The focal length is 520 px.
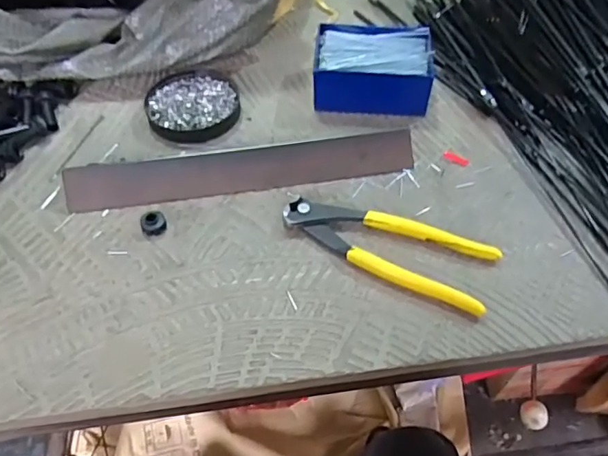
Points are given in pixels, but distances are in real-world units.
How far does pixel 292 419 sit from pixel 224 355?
70.8cm

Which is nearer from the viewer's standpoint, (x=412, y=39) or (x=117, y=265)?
(x=117, y=265)

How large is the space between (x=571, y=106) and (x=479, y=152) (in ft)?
0.32

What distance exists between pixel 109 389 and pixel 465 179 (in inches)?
12.51

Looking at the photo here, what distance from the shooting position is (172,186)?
1.427 ft

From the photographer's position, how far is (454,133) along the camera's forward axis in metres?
0.48

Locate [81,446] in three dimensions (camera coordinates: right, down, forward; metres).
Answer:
(-0.453, 0.448, 1.095)

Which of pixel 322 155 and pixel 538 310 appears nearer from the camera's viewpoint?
pixel 538 310

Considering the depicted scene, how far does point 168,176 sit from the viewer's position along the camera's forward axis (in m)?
0.43

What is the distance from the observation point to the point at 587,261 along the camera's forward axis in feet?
1.27

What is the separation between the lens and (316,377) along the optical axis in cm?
33.9

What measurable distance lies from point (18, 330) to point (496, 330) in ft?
1.08

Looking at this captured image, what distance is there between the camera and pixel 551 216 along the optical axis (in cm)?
41.5

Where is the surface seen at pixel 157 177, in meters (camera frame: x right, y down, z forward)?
(-0.119, -0.042, 0.434)

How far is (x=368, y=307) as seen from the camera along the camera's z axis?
0.37m

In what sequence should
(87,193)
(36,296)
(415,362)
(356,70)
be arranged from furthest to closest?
(356,70) → (87,193) → (36,296) → (415,362)

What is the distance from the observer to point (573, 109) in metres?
0.46

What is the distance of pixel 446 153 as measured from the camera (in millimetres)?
464

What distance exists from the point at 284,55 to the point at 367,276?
29.0cm

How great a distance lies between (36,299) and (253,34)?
0.32 metres

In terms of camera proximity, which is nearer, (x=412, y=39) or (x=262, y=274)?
(x=262, y=274)

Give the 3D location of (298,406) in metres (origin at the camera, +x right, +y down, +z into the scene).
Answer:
(-0.009, 0.348, 1.011)

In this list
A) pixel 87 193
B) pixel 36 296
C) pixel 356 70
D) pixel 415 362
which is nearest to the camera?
pixel 415 362
